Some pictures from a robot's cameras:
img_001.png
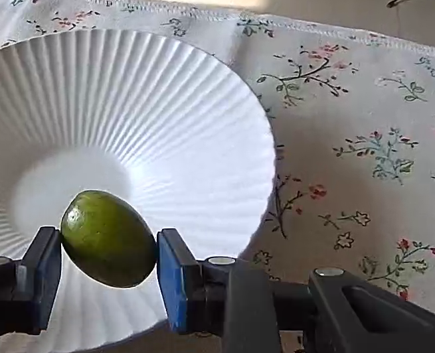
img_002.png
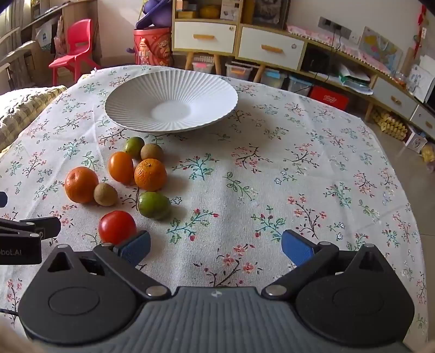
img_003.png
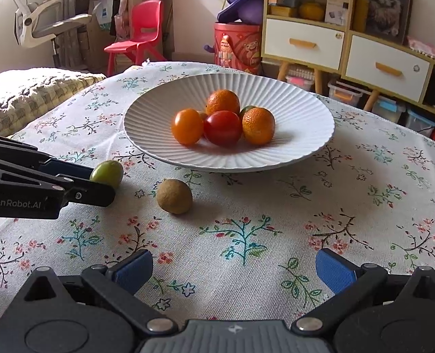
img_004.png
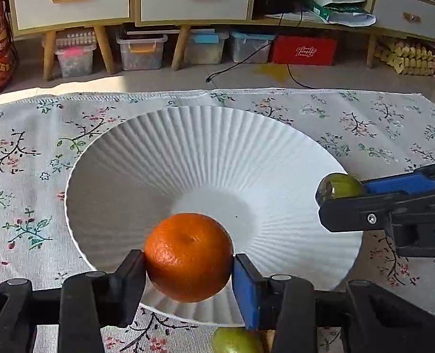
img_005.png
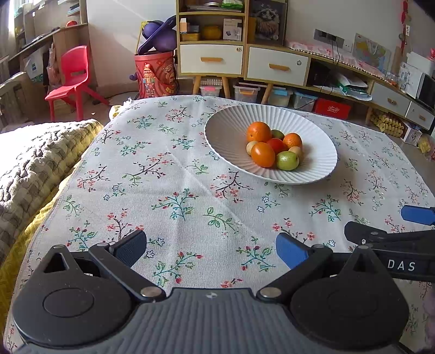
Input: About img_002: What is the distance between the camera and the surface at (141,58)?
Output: 105.1 centimetres
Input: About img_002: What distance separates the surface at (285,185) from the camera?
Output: 24.3 centimetres
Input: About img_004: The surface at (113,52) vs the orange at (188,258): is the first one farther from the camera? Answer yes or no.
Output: yes
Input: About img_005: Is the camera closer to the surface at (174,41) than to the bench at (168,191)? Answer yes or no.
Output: no
